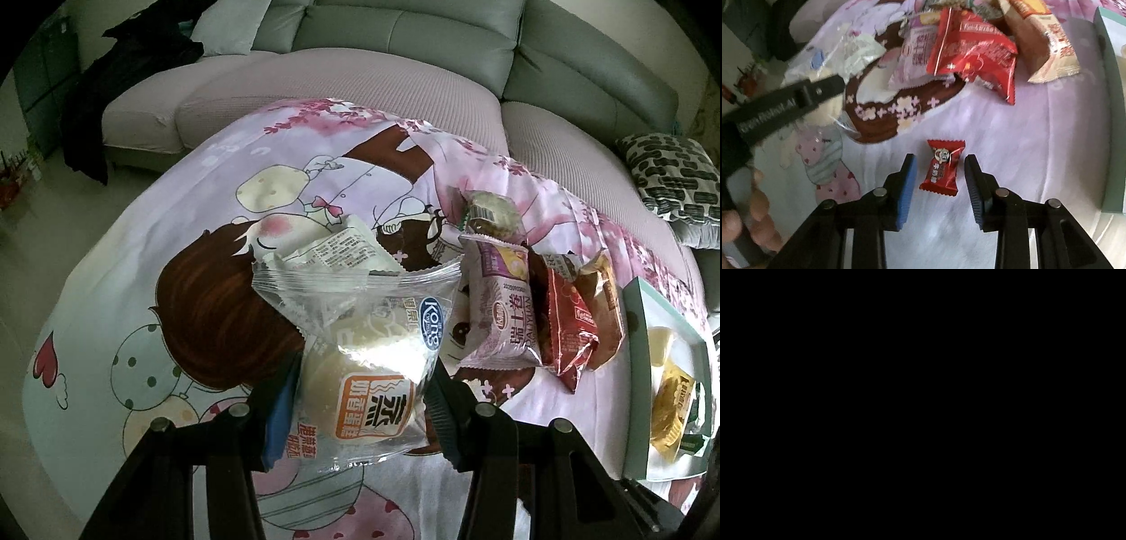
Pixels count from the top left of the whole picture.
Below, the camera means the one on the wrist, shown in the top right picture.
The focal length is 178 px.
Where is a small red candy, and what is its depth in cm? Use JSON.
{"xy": [942, 168], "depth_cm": 12.0}
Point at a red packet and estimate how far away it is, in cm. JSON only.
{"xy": [973, 53], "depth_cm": 12.0}
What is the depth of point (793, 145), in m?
0.19
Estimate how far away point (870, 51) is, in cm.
21.3
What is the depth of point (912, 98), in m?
0.17
